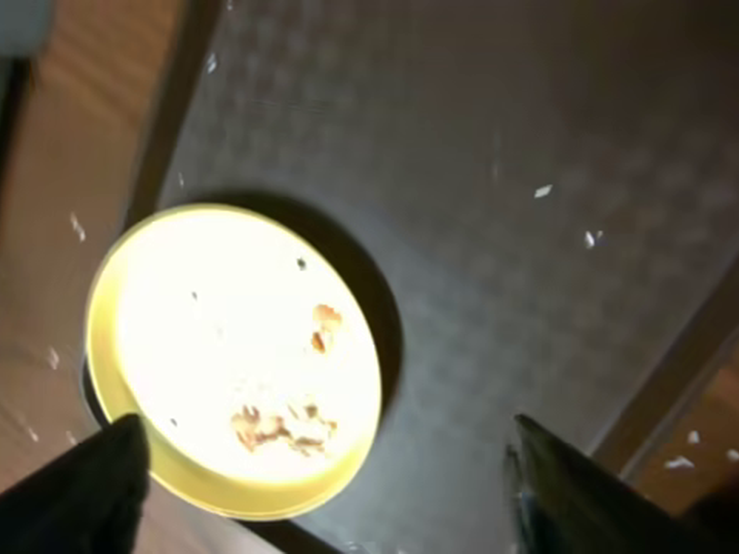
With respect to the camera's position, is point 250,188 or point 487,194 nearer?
point 487,194

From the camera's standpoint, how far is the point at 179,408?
12.10 inches

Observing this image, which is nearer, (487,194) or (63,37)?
(487,194)

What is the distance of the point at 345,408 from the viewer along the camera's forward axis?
0.280 meters

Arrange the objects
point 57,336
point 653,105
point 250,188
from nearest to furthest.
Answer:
point 653,105 → point 250,188 → point 57,336

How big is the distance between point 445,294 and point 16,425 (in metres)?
0.339

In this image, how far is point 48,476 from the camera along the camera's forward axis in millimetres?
64

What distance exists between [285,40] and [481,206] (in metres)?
0.131

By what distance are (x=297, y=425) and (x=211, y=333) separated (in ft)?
0.246

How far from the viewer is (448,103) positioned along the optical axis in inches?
9.60

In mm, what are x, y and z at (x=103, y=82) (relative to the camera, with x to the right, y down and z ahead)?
(-159, -116, 282)

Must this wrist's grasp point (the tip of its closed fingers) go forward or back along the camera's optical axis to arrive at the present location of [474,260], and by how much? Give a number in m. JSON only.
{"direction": "forward", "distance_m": 0.162}

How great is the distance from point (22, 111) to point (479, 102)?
28.2 cm

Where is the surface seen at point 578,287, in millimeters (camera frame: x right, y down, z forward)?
(98, 5, 248)

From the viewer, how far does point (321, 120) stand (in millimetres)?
258

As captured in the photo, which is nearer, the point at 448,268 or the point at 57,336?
the point at 448,268

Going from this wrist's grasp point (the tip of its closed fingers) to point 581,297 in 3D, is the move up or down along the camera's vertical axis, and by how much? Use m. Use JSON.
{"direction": "up", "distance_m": 0.025}

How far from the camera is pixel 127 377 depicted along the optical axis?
311mm

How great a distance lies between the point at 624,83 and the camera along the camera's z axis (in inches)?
8.97

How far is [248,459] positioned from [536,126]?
0.246 m

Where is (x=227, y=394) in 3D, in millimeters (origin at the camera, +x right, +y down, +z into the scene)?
(-87, 72, 298)

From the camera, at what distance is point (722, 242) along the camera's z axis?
23.2cm

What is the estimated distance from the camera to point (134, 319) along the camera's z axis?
0.302 metres

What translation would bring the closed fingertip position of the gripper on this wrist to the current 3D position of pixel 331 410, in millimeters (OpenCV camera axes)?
(-12, 41, 188)

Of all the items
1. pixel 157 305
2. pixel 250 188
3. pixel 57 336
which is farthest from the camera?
pixel 57 336

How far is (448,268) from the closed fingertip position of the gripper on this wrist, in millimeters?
177

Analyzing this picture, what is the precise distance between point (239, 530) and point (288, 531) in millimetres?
37
